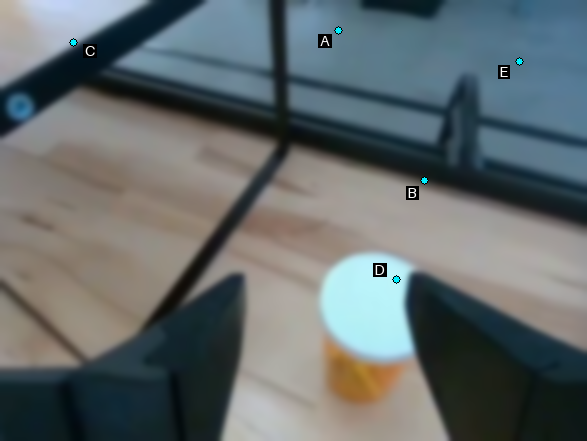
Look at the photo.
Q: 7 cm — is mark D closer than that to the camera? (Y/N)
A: N.
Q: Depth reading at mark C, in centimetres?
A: 12.6
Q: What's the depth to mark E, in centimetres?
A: 201.6
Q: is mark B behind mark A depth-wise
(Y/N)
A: N.
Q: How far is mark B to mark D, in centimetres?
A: 14.3
